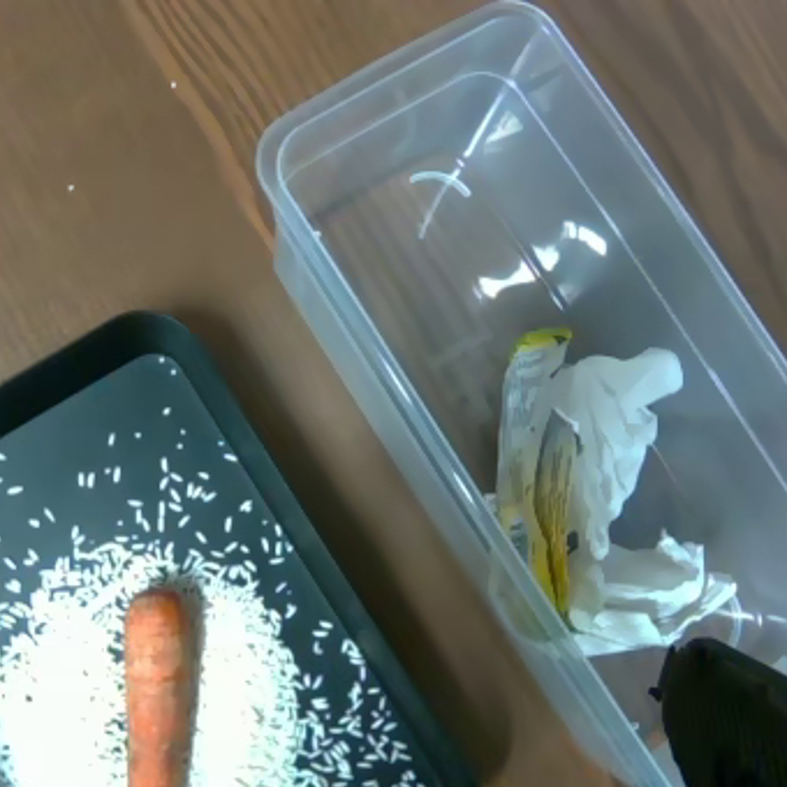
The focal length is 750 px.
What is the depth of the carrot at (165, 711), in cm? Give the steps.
True size ~ 2.7 cm
Endpoints: (128, 711), (193, 711)
Size in pixels = 193 - 128 = 65 px
Distance = focal length * true size / size in pixels = 750 * 2.7 / 65 = 31.2 cm
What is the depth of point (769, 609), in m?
0.355
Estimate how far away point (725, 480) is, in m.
0.339
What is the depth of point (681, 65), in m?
0.409
